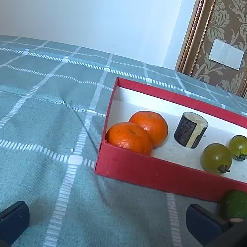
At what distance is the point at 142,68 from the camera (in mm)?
575

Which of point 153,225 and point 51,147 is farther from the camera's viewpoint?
point 51,147

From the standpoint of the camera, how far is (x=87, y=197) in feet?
0.571

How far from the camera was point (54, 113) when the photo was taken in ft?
0.895

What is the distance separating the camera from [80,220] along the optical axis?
0.500ft

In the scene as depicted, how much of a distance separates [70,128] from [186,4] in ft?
2.519

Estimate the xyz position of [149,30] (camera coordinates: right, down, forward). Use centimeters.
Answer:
(10.1, -35.5, 85.7)

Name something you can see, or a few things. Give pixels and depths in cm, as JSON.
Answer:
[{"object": "dark cut cylinder", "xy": [189, 130], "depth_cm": 27.2}, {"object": "red box", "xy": [178, 181], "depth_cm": 19.5}]

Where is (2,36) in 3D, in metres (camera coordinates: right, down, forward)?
(-0.331, -0.252, 0.576)

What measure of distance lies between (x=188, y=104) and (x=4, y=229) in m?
0.316

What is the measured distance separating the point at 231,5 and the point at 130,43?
437 millimetres

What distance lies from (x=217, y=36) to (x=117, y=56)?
0.464m

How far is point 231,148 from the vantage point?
0.948 feet

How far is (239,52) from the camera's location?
2.922 ft

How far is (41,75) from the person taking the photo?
1.218ft

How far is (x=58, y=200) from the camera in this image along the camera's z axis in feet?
0.534

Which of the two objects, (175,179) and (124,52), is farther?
(124,52)

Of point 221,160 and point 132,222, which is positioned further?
point 221,160
